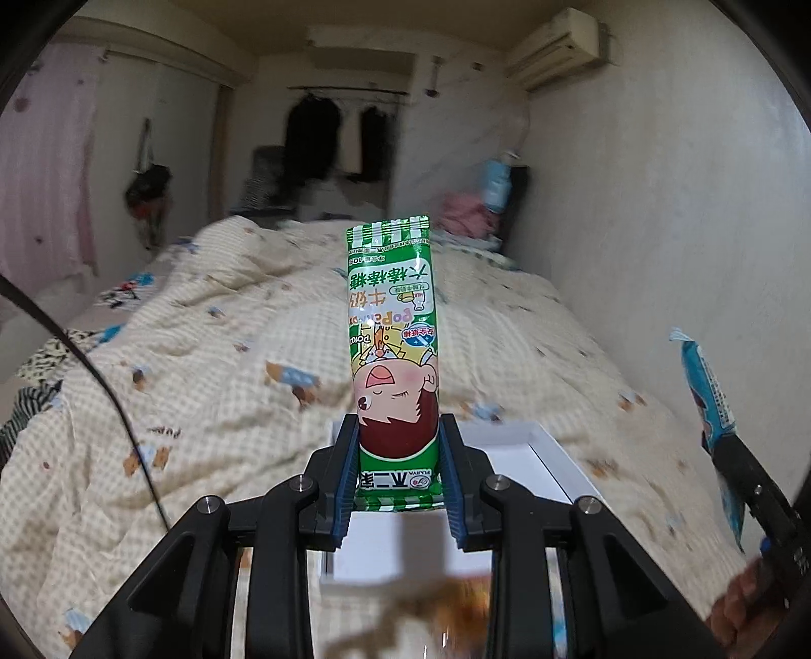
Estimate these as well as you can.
Looking at the green candy packet, how wide is it?
[A] 3 centimetres
[B] 6 centimetres
[C] 16 centimetres
[D] 9 centimetres
[A] 3 centimetres
the bed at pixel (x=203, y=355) or the white box nearer to camera
[A] the white box
[B] the bed
[A] the white box
How long would a straight line from the white box at pixel (x=548, y=467) to the bed be?
[A] 26 centimetres
[B] 37 centimetres
[C] 19 centimetres
[D] 53 centimetres
[D] 53 centimetres
